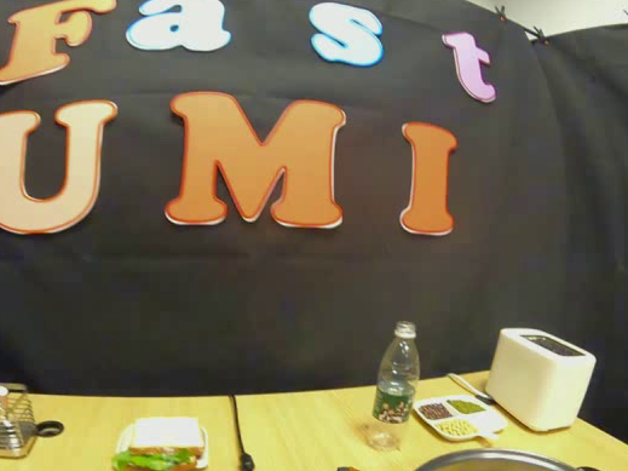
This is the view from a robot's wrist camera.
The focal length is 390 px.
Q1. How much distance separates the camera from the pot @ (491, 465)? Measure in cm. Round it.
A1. About 39 centimeters

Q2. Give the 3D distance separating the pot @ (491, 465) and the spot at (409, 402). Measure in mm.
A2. About 182 millimeters

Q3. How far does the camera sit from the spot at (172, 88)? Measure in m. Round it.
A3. About 0.75 meters

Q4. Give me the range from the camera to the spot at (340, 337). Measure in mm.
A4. About 867 millimeters

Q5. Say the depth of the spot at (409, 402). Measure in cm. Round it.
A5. About 54 centimeters

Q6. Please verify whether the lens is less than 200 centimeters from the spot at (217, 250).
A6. Yes

